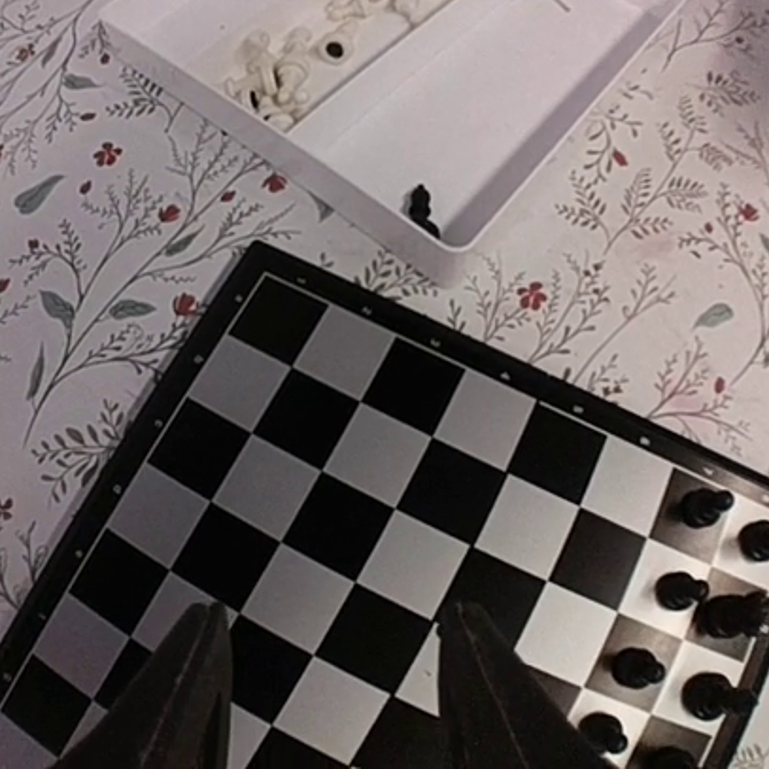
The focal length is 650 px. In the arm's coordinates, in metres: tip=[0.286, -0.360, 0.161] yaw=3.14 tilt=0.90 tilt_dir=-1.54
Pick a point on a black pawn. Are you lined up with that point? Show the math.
Black pawn: at (681, 590)
Going straight down, the gripper lands at: (351, 615)
Offset right in the image ≈ 0.124 m
Offset up in the image ≈ -0.001 m
Image right, in the arm's axes = (cos(yaw), sin(yaw)) = (cos(3.14), sin(3.14)) = (-1.000, 0.002)
Image up, in the arm's axes = (-sin(yaw), cos(yaw)) = (-0.002, -1.000)
Move = offset right × image right + offset up × image up = 0.124 × (-1.000, 0.002) + (-0.001) × (-0.002, -1.000) = (-0.124, 0.001) m
Goal = tip + move = (0.286, -0.360) + (-0.124, 0.001) = (0.162, -0.359) m
Length of the move = √((-0.124)² + 0.001²) = 0.124 m
Lined up (within 0.02 m)? 0.124 ≥ 0.02, so no
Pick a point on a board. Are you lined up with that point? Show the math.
Board: at (341, 467)
Going straight down, the gripper lands at: (351, 615)
Offset right in the image ≈ -0.004 m
Offset up in the image ≈ 0.057 m
Image right, in the arm's axes = (cos(yaw), sin(yaw)) = (cos(3.14), sin(3.14)) = (-1.000, 0.002)
Image up, in the arm's axes = (-sin(yaw), cos(yaw)) = (-0.002, -1.000)
Move = offset right × image right + offset up × image up = -0.004 × (-1.000, 0.002) + 0.057 × (-0.002, -1.000) = (0.004, -0.057) m
Goal = tip + move = (0.286, -0.360) + (0.004, -0.057) = (0.290, -0.417) m
Length of the move = √(0.004² + (-0.057)²) = 0.057 m
Lined up (within 0.02 m)? 0.057 ≥ 0.02, so no
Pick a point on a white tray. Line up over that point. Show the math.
White tray: at (458, 102)
Going straight down, the gripper lands at: (351, 615)
Offset right in the image ≈ 0.061 m
Offset up in the image ≈ 0.251 m
Image right, in the arm's axes = (cos(yaw), sin(yaw)) = (cos(3.14), sin(3.14)) = (-1.000, 0.002)
Image up, in the arm's axes = (-sin(yaw), cos(yaw)) = (-0.002, -1.000)
Move = offset right × image right + offset up × image up = 0.061 × (-1.000, 0.002) + 0.251 × (-0.002, -1.000) = (-0.062, -0.251) m
Goal = tip + move = (0.286, -0.360) + (-0.062, -0.251) = (0.224, -0.611) m
Length of the move = √((-0.062)² + (-0.251)²) = 0.259 m
Lined up before the move (within 0.02 m)? 0.259 ≥ 0.02, so no
